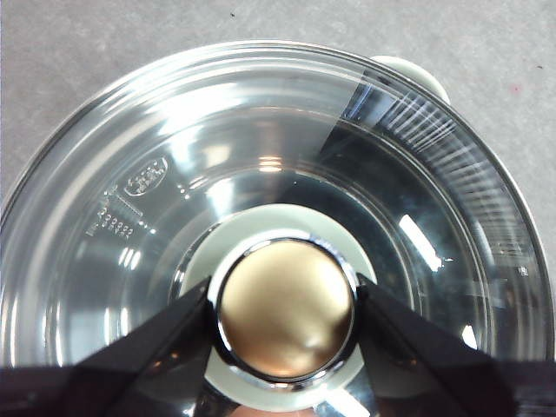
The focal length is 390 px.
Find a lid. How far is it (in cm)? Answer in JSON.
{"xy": [224, 143], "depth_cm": 19.5}
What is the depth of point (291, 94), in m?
0.19
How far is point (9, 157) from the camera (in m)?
0.33
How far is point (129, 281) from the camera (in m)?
0.19
